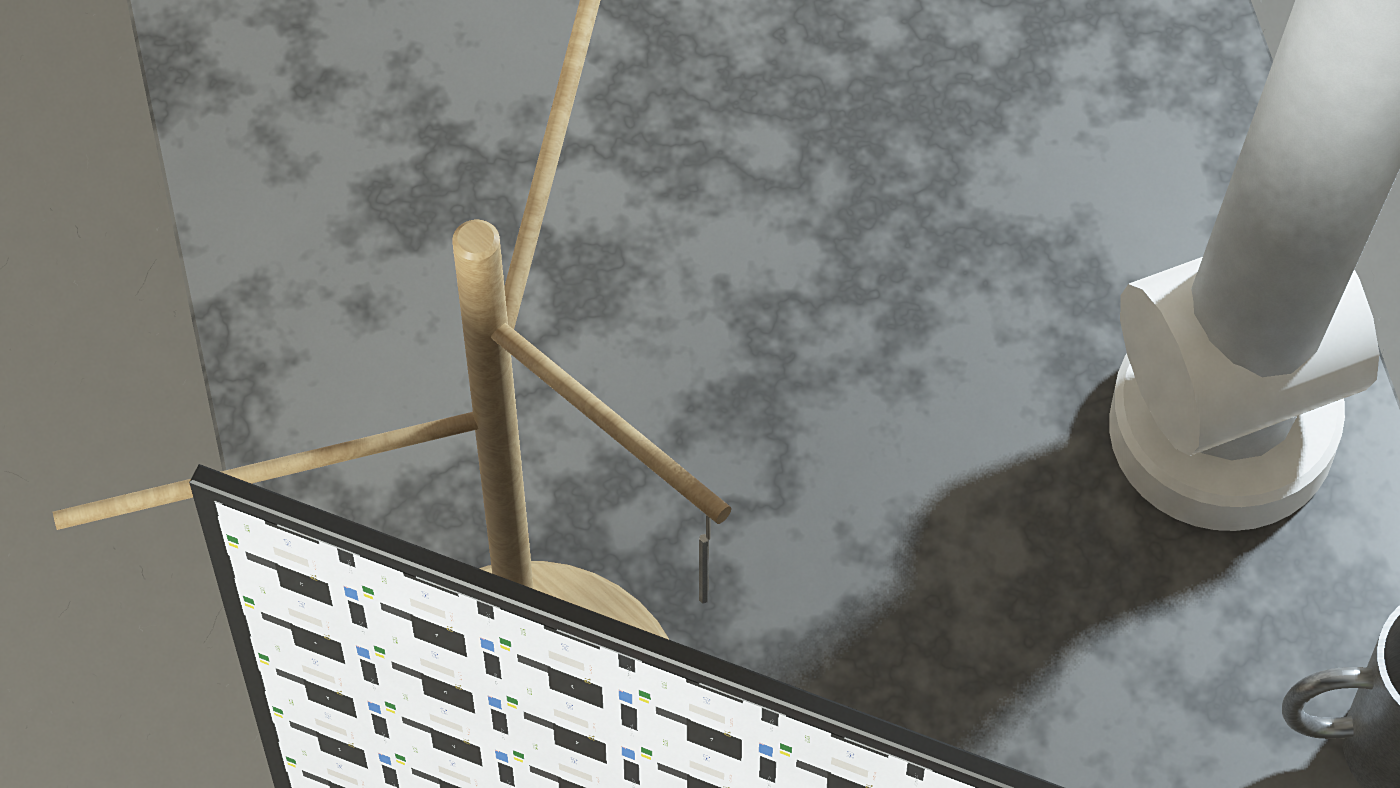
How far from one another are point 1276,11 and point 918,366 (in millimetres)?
1116

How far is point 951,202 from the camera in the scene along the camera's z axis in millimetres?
1914

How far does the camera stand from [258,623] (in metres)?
1.42

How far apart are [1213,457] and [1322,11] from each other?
40.8 cm

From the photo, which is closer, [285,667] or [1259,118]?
[285,667]

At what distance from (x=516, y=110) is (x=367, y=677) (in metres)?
0.58

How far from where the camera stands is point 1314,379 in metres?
1.73

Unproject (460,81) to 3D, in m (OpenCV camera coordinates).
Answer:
(-0.126, -0.164, 1.948)

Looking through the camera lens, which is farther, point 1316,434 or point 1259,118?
point 1316,434

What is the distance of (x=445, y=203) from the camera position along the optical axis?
1913mm

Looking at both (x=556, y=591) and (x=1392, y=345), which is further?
(x=1392, y=345)

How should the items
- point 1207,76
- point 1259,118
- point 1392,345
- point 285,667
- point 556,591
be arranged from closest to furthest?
point 285,667 → point 1259,118 → point 556,591 → point 1207,76 → point 1392,345

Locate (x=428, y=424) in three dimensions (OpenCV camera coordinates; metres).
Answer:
(-0.110, 0.012, 1.495)

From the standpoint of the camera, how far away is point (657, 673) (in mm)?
1299

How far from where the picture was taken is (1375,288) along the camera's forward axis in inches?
109.45

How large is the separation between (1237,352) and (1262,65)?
0.29 meters

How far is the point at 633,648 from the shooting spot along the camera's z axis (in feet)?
4.23

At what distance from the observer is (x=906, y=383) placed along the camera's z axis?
6.119 ft

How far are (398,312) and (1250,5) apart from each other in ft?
1.59

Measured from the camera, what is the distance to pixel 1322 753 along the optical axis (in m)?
1.77

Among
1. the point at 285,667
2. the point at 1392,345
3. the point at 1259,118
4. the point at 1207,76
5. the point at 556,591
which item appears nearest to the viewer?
the point at 285,667

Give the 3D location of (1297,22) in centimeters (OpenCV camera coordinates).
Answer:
(23.8, -14.8, 147.3)

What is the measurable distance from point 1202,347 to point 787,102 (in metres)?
0.32
